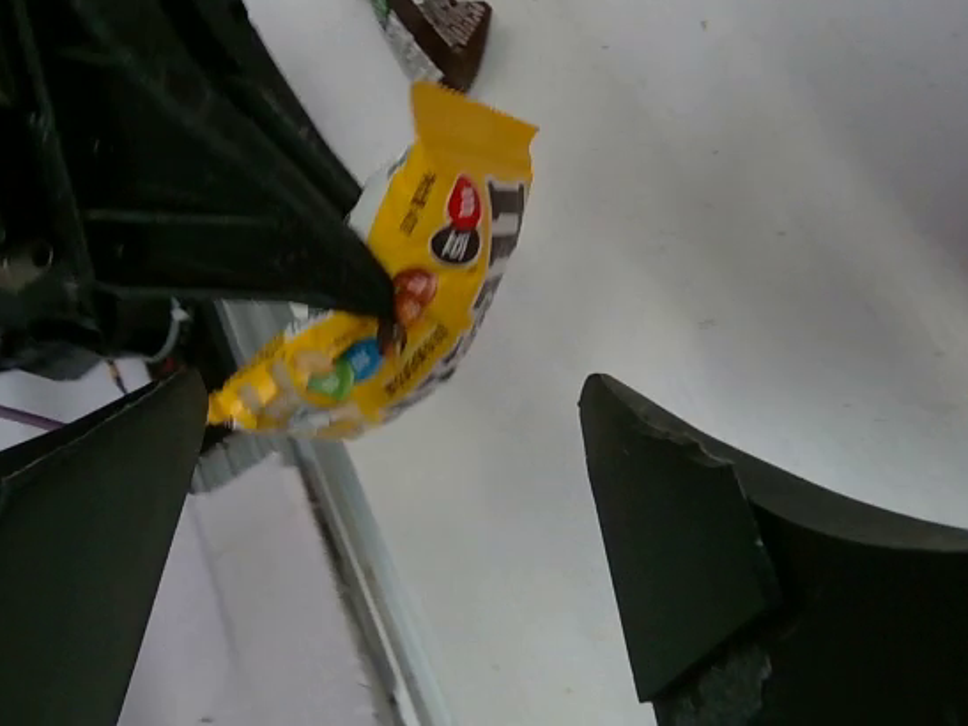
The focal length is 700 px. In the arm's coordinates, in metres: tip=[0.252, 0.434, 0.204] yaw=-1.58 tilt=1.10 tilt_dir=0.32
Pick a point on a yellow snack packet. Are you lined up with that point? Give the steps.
Yellow snack packet: at (439, 216)
Going straight down, the gripper lands at: (631, 393)
Error right in the image ≈ 0.004 m
Error up in the image ≈ 0.040 m
Image right, in the arm's axes = (cos(yaw), sin(yaw)) = (cos(-1.58), sin(-1.58)) = (-0.009, -1.000)
Image up, in the arm's axes = (-sin(yaw), cos(yaw)) = (1.000, -0.009)
Move = error right × image right + error up × image up = 0.004 × (-0.009, -1.000) + 0.040 × (1.000, -0.009) = (0.040, -0.004) m
Goal = tip + move = (0.252, 0.434) + (0.040, -0.004) = (0.292, 0.430) m
Distance to move = √(0.040² + (-0.004)²) = 0.040 m
Lined up (within 0.02 m)? 0.040 ≥ 0.02, so no
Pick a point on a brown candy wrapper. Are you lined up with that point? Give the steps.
Brown candy wrapper: at (434, 34)
Going straight down, the gripper lands at: (631, 393)
Error right in the image ≈ -0.082 m
Error up in the image ≈ 0.174 m
Image right, in the arm's axes = (cos(yaw), sin(yaw)) = (cos(-1.58), sin(-1.58)) = (-0.009, -1.000)
Image up, in the arm's axes = (-sin(yaw), cos(yaw)) = (1.000, -0.009)
Move = error right × image right + error up × image up = -0.082 × (-0.009, -1.000) + 0.174 × (1.000, -0.009) = (0.175, 0.080) m
Goal = tip + move = (0.252, 0.434) + (0.175, 0.080) = (0.427, 0.514) m
Distance to move = √(0.175² + 0.080²) = 0.192 m
Lined up (within 0.02 m)? 0.192 ≥ 0.02, so no
